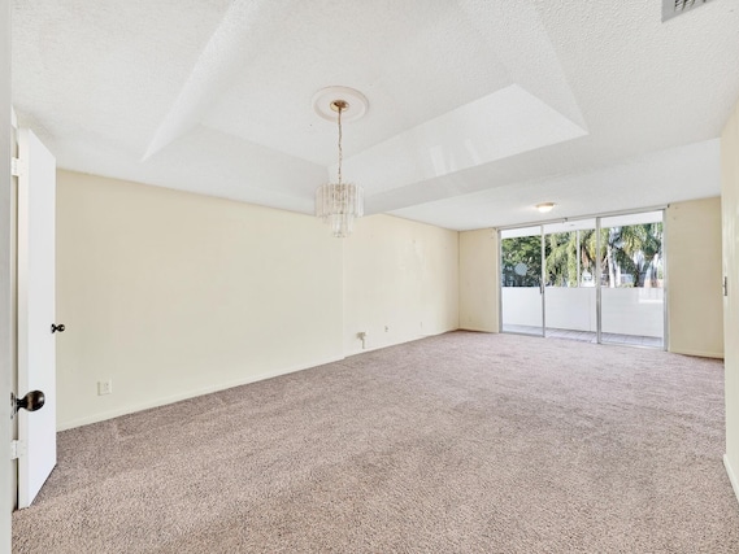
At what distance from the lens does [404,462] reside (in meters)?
2.11

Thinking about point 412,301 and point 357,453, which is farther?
point 412,301

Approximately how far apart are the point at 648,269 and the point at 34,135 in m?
7.67

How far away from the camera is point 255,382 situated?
150 inches

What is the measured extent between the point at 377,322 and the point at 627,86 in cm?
442

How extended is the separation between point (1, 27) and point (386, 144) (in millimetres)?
2526

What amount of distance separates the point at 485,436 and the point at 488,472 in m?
0.47

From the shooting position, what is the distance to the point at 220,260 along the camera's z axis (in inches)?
141

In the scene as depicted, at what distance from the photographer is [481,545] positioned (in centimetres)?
146

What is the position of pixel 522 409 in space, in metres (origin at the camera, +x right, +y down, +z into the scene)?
(1.35, 1.16, 2.91)

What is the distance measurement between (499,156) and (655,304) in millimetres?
5288

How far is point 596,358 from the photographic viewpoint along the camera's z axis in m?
4.63

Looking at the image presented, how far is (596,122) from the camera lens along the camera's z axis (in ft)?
6.50

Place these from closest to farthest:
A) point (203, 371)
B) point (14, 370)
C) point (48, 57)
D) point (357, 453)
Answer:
point (48, 57), point (14, 370), point (357, 453), point (203, 371)

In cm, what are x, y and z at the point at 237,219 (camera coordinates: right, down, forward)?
(-146, -63, 372)

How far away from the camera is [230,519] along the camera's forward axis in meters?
1.65

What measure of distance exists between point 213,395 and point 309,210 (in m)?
2.30

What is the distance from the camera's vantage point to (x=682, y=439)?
2318mm

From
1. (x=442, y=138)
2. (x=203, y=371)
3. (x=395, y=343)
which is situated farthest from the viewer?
(x=395, y=343)

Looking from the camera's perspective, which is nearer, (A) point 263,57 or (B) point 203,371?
(A) point 263,57

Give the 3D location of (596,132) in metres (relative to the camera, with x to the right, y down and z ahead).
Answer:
(1.45, -0.92, 2.11)

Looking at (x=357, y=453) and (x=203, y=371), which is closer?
(x=357, y=453)

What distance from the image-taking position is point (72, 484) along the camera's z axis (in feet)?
6.40
